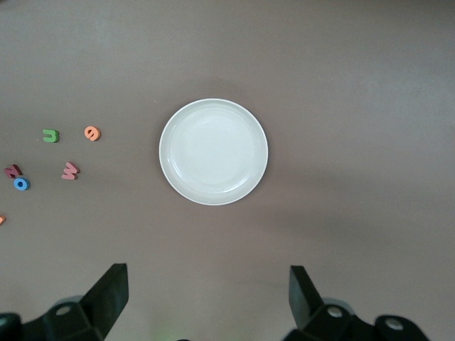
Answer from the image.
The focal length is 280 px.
### Distance between end-effector fingertips and the beige plate seen at (213, 151)? Use inches.
14.5

